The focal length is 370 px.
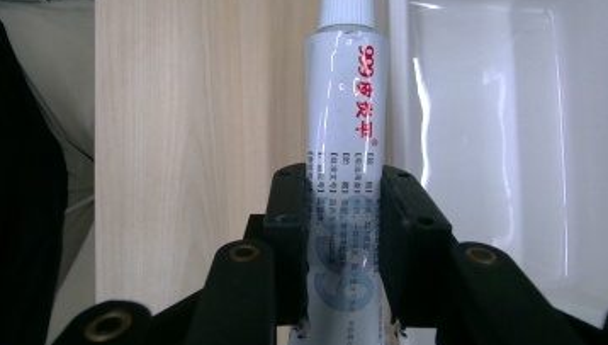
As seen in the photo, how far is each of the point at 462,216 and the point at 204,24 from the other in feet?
0.787

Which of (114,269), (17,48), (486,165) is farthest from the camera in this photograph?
(17,48)

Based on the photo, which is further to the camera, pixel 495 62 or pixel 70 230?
pixel 70 230

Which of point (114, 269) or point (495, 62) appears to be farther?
point (495, 62)

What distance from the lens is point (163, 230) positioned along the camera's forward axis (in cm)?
26.1

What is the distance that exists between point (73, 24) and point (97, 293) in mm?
244

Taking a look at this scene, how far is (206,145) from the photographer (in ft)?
0.874

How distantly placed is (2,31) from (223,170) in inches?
10.06

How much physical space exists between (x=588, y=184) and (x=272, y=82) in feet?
0.822

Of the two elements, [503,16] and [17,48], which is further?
[17,48]

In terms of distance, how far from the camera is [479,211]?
277 mm

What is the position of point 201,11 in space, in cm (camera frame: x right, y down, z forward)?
(-7.7, -12.1, 27.3)

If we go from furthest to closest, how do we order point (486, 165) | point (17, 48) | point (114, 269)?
point (17, 48) → point (486, 165) → point (114, 269)

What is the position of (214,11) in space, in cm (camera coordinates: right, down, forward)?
(-6.7, -12.1, 27.4)

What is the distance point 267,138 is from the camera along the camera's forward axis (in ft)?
0.884

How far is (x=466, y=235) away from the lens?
275 mm

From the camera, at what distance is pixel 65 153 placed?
1.139 ft

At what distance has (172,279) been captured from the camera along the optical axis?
0.259 meters

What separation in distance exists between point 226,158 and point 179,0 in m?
0.124

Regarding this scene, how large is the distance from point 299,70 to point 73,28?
0.224 m

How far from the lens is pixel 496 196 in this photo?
0.278 metres

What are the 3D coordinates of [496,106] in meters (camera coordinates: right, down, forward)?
(0.148, -0.051, 0.282)

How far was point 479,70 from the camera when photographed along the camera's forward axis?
283 mm
